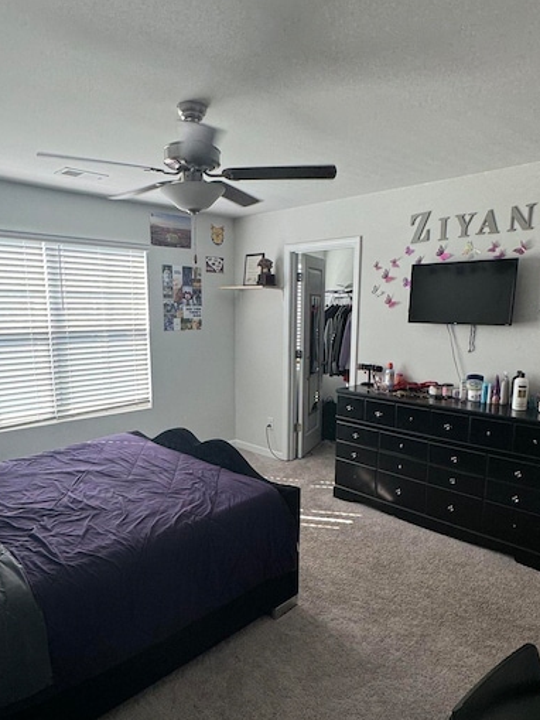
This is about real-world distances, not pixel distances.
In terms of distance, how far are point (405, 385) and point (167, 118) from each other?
97.0 inches

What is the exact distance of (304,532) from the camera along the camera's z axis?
10.7 feet

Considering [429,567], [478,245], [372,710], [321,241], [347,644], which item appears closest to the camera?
[372,710]

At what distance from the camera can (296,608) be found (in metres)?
2.40

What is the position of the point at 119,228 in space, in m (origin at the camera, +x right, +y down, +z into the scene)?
(-1.32, -1.12, 4.20)

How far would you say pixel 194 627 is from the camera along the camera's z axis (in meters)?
1.98

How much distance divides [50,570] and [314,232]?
11.8 ft

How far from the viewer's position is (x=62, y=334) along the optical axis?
13.0 feet

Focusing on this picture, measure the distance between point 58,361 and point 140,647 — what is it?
278 centimetres

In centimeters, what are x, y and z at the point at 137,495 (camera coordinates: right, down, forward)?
(-67, 69, 231)

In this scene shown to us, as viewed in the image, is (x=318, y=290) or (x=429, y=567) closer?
(x=429, y=567)

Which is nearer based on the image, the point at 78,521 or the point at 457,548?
the point at 78,521

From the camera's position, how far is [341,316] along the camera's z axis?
16.4ft

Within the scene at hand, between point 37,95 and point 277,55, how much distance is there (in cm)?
110

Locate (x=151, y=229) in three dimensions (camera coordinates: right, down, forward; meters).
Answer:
(-1.09, -1.17, 4.43)

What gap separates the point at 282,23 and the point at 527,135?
171 centimetres

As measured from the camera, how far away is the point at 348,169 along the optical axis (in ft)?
11.0

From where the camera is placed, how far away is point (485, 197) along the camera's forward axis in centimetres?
343

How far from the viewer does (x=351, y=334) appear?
4.36m

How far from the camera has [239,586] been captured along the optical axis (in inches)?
82.7

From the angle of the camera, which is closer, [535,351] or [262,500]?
[262,500]

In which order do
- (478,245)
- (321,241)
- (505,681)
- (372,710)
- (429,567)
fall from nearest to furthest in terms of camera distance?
(505,681), (372,710), (429,567), (478,245), (321,241)

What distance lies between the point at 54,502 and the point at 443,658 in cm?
194
